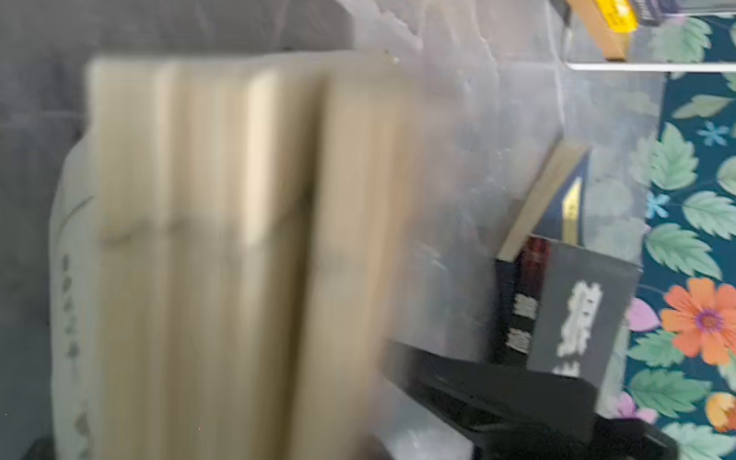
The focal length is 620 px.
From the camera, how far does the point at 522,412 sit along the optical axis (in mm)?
232

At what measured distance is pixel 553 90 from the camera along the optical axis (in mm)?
451

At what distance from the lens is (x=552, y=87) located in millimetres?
450

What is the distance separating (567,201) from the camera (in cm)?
46.3

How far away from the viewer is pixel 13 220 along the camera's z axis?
11.9 centimetres

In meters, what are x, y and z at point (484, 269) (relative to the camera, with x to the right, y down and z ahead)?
(0.060, 0.018, 0.380)

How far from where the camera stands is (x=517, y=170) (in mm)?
406

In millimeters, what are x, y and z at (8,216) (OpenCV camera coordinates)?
(-75, -2, 118)

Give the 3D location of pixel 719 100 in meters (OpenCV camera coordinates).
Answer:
(0.417, -0.159, 0.877)

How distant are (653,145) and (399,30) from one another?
65.5 cm

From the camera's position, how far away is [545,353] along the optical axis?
411 mm

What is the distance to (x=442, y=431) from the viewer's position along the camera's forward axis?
35.8cm

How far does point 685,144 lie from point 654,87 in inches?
5.12

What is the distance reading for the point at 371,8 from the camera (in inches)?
9.15
